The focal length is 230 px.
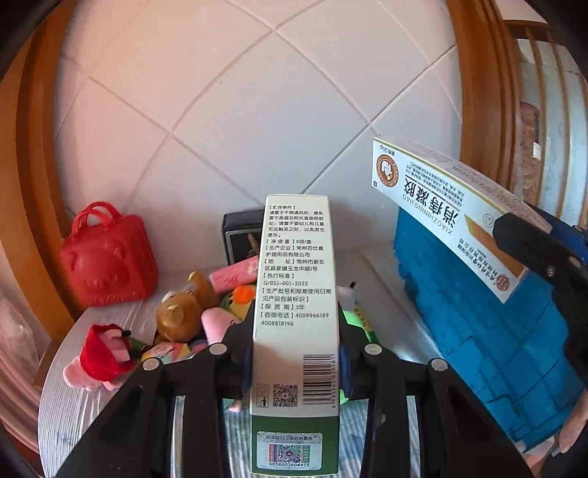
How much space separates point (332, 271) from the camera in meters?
0.11

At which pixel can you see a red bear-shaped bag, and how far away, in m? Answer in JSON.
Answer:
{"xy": [108, 257], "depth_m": 0.415}

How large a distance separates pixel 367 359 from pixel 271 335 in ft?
0.14

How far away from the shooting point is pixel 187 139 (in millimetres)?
496

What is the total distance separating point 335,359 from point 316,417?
1.10 inches

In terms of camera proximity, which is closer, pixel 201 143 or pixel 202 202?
pixel 201 143

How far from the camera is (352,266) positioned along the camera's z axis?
0.65 meters

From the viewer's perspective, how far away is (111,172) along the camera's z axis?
464mm

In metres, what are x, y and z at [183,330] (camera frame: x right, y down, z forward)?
(-0.194, 0.146, 0.352)

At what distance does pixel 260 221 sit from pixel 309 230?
42.7 centimetres

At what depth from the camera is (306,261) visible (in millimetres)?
116

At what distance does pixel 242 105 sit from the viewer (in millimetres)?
492

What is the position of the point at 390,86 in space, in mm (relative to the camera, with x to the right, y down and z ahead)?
(309, -515, 533)

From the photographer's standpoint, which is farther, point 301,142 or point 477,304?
point 301,142

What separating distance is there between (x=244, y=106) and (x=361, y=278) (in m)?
0.56

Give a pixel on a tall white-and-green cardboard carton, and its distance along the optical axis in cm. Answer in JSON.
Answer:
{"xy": [295, 294], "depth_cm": 10.7}

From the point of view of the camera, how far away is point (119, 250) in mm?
427

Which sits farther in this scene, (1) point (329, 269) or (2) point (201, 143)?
(2) point (201, 143)

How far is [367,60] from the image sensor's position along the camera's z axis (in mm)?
481

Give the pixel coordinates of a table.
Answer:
(70, 397)
